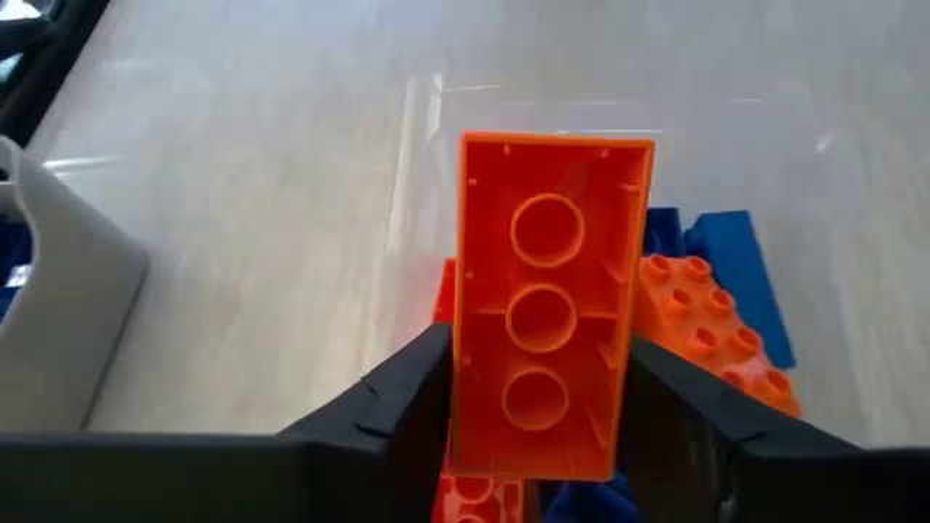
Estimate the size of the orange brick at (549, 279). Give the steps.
Real size ≈ 6.3 cm
Edges: (538, 479), (557, 135)
Apparent size = √((557 - 538)² + (479 - 135)²) = 345 px
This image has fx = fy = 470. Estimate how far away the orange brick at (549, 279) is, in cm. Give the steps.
Distance = focal length × real size / apparent size = 470 × 6.3 / 345 = 8.6 cm
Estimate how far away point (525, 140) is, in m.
0.079
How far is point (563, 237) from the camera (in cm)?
8.4
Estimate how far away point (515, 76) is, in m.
0.286
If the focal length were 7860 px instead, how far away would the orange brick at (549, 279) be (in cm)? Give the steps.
Distance = focal length × real size / apparent size = 7860 × 6.3 / 345 = 143.5 cm
